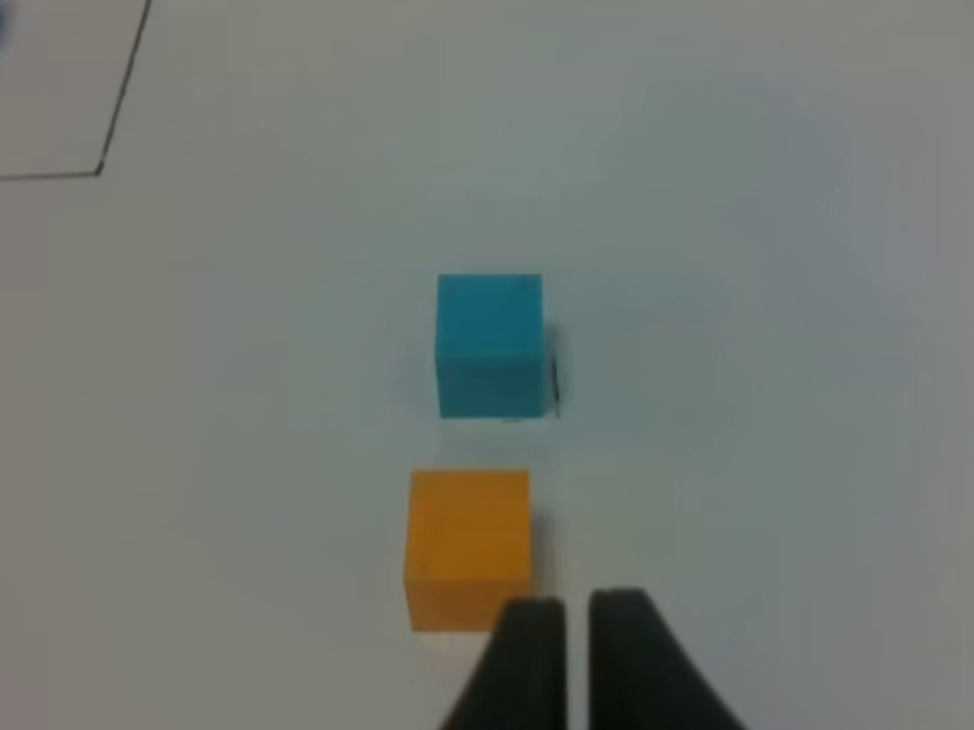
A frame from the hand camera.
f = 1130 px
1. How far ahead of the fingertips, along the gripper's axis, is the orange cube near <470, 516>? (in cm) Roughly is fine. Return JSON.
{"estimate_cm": 22}
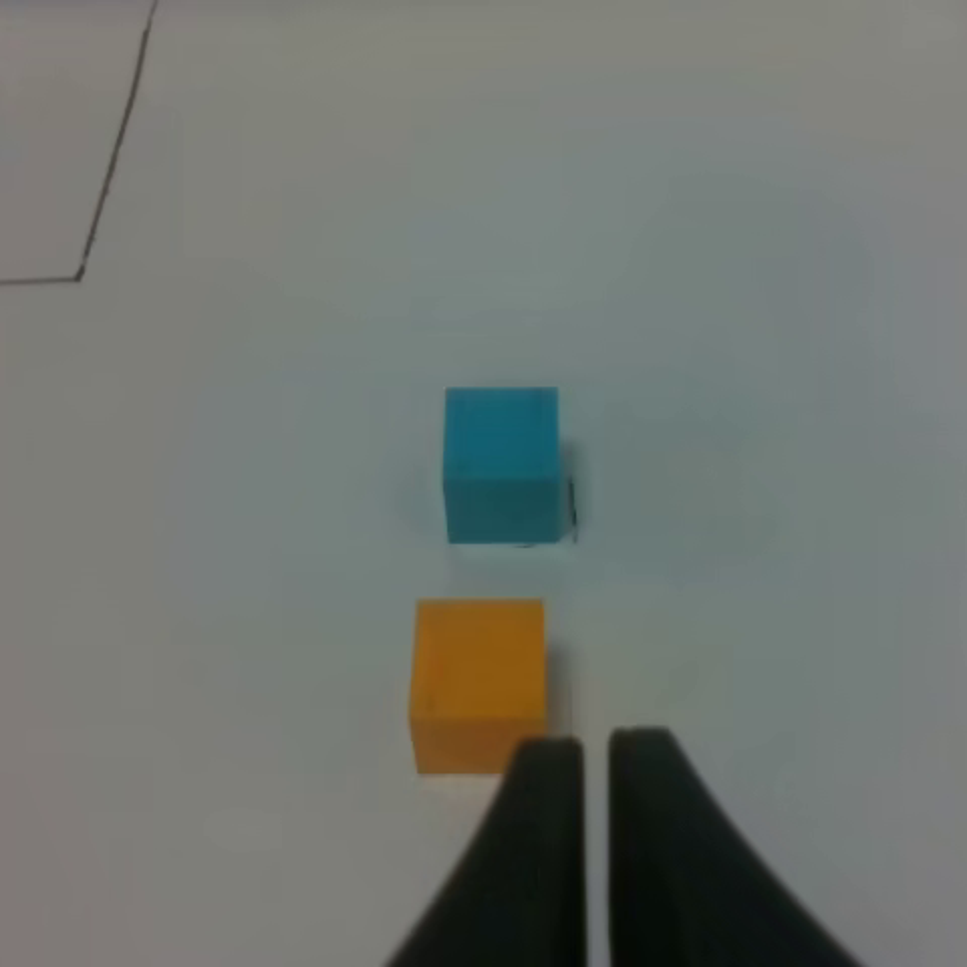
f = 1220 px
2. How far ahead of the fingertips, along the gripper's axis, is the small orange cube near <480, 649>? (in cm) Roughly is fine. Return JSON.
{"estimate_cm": 23}
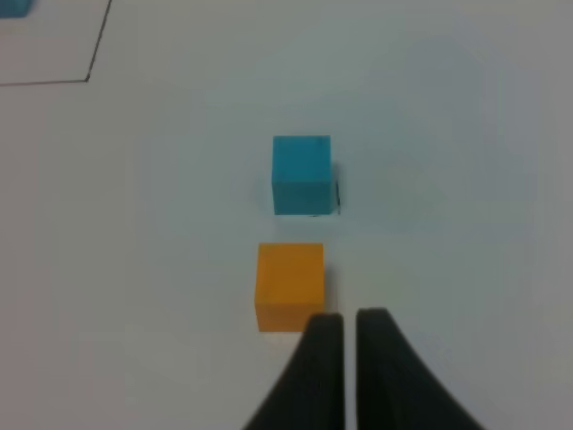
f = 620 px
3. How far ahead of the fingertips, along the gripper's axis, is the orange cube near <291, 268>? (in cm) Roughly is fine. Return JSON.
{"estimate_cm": 23}
